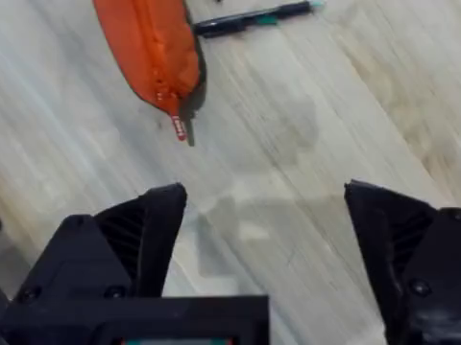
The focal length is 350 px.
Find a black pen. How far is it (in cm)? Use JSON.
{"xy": [230, 24], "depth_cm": 37.7}
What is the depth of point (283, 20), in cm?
38.5
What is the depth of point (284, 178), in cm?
38.2
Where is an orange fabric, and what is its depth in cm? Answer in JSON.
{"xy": [145, 25], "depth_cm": 29.6}
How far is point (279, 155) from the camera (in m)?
0.382
